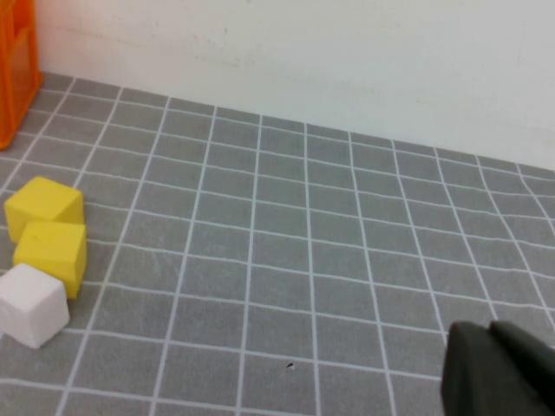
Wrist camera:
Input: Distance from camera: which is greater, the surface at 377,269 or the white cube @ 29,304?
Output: the surface at 377,269
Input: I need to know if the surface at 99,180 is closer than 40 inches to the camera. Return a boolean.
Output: true
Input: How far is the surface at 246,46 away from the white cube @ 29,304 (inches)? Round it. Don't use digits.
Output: fifteen inches
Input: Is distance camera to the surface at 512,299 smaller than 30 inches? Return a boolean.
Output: true
